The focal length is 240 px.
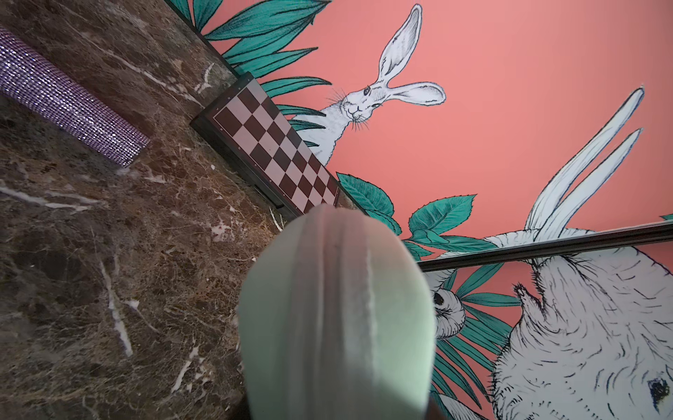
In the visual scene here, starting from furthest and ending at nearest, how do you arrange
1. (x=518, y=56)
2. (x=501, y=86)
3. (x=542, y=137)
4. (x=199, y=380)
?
(x=542, y=137), (x=501, y=86), (x=518, y=56), (x=199, y=380)

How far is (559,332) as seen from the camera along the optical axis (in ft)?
2.072

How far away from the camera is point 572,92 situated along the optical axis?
0.411 m

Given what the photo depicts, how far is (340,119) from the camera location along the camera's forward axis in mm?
502

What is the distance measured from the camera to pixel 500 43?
1.200 feet

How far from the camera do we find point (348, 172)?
0.619 metres

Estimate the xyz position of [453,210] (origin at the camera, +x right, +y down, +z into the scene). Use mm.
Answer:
(360, 17, 688)

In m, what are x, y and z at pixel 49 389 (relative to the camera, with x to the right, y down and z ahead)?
(-0.211, 0.131, 0.177)

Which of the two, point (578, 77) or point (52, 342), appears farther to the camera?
point (578, 77)

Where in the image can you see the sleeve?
(335, 319)

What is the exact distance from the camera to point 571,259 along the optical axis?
2.274ft

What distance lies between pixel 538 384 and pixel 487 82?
71.4 centimetres

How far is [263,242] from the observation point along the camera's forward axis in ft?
1.208

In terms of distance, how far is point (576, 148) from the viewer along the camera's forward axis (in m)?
0.495

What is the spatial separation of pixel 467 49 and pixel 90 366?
582 millimetres

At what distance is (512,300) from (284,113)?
0.836 metres

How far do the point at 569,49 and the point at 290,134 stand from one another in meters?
0.462

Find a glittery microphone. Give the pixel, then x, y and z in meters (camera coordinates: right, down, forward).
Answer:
[69,105], at (-0.222, -0.079, 0.200)
